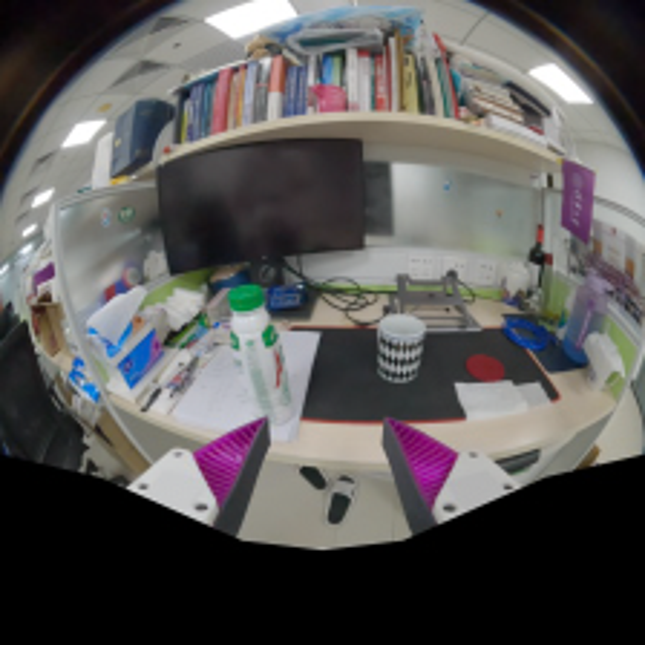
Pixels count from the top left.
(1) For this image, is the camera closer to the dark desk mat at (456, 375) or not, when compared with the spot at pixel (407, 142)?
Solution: Yes
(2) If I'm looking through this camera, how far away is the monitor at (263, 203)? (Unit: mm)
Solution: 583 mm
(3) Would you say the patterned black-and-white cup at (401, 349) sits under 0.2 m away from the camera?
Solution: No
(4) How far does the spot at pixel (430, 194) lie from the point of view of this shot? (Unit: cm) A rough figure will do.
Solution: 64 cm
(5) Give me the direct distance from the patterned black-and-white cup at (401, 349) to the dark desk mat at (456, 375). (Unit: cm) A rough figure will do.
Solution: 14 cm
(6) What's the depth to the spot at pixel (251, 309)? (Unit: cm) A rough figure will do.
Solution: 27 cm
